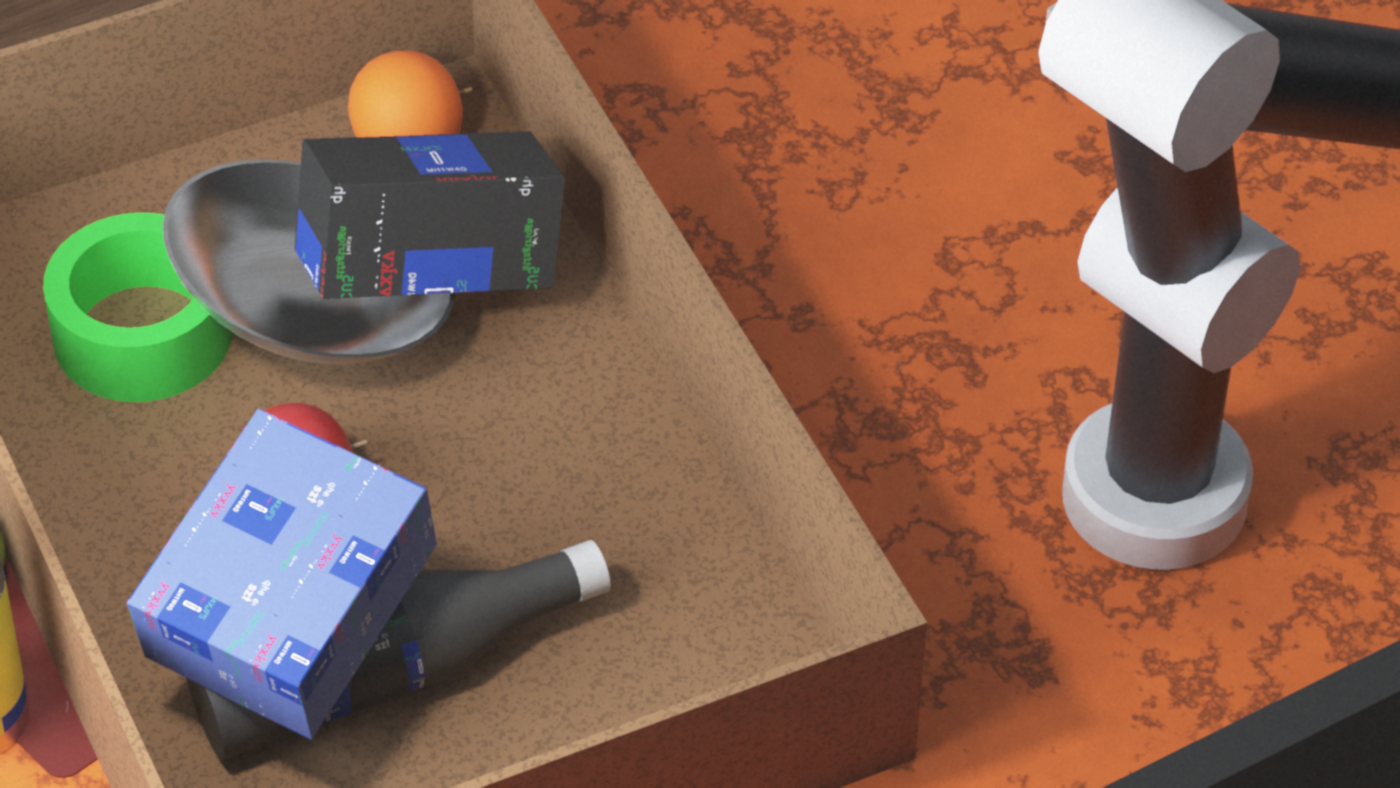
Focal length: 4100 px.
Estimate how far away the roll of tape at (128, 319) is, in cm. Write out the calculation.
Actual size ≈ 11.3 cm
Edge pixels: (77, 232), (173, 395)
Apparent size = sqrt((173 - 77)^2 + (395 - 232)^2) = 189 px
Distance from the camera = focal length * actual size / apparent size = 4100 * 11.3 / 189 = 245.1 cm
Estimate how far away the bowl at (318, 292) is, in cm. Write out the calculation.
Actual size ≈ 16.0 cm
Edge pixels: (187, 181), (392, 355)
Apparent size = sqrt((392 - 187)^2 + (355 - 181)^2) = 269 px
Distance from the camera = focal length * actual size / apparent size = 4100 * 16.0 / 269 = 243.9 cm
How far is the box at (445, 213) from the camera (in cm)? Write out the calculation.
Actual size ≈ 15.1 cm
Edge pixels: (297, 219), (561, 210)
Apparent size = sqrt((561 - 297)^2 + (219 - 210)^2) = 264 px
Distance from the camera = focal length * actual size / apparent size = 4100 * 15.1 / 264 = 234.5 cm
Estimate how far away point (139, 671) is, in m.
2.239
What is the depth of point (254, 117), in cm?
251.0
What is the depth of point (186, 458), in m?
2.339
